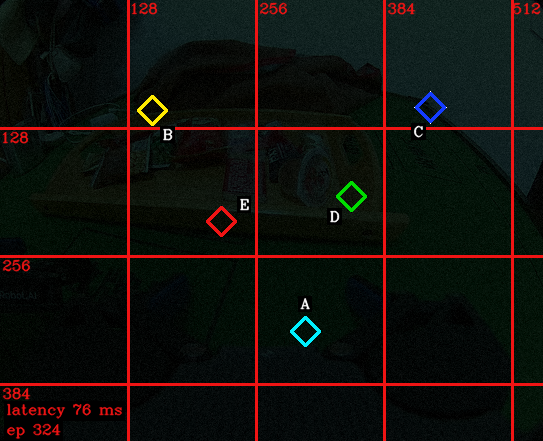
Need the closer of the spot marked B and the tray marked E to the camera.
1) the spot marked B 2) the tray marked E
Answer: 2) the tray marked E
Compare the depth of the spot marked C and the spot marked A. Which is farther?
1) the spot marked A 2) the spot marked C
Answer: 2) the spot marked C
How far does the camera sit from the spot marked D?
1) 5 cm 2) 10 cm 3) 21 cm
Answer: 3) 21 cm
